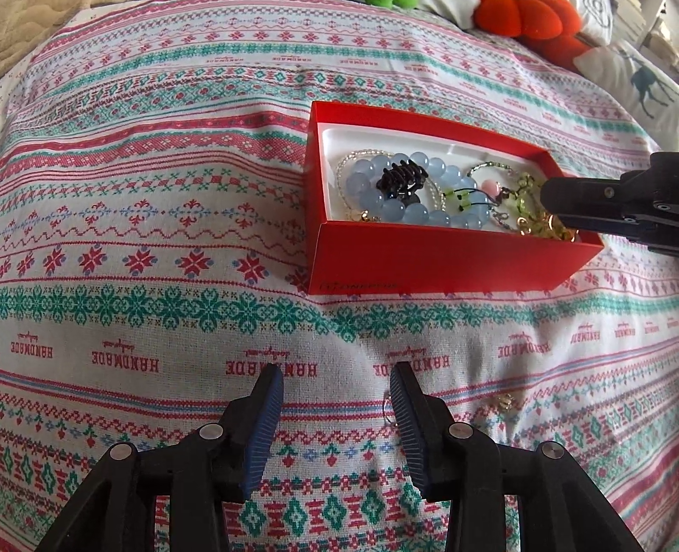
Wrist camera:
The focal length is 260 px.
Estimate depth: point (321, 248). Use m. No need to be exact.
~0.13 metres
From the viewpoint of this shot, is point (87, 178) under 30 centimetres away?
yes
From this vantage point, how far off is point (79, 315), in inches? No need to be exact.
~4 inches
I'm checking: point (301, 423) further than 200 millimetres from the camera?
no
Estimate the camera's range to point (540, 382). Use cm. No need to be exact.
~15 centimetres
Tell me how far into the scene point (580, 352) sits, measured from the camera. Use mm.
~168 millimetres
